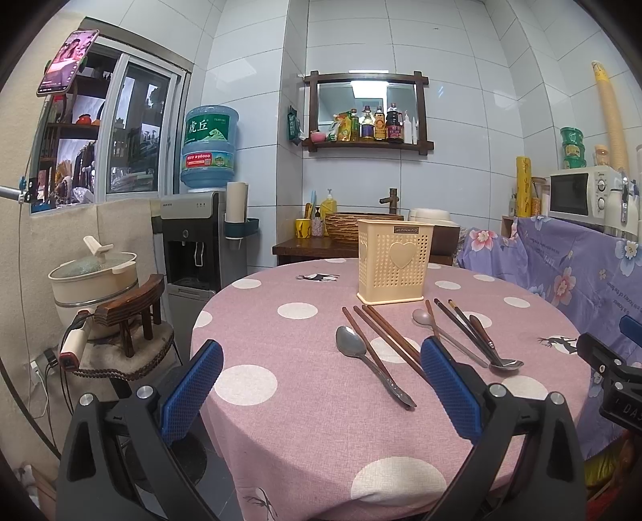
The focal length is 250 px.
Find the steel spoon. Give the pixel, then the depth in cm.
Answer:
(364, 358), 28.3 cm

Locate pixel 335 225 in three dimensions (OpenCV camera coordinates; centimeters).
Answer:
(6.0, -19.6, 108.1)

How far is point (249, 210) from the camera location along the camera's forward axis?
113.9 cm

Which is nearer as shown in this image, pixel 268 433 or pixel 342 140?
pixel 268 433

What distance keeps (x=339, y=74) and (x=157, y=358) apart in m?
1.672

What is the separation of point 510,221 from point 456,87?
0.919 metres

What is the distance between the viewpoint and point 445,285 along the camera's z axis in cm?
56.0

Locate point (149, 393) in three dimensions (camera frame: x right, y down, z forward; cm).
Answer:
(-5.9, 4.2, 6.1)

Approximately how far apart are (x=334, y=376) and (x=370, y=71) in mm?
1685

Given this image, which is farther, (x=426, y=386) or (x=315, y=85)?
(x=315, y=85)

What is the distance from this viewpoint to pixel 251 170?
1.088 m

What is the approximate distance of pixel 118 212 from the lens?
0.713 metres

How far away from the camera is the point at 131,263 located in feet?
1.525

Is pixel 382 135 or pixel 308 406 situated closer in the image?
pixel 308 406

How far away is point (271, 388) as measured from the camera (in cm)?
23.3

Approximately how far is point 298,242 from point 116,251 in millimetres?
847

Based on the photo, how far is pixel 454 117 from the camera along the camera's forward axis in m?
1.140

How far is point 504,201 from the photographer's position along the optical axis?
1.196 meters
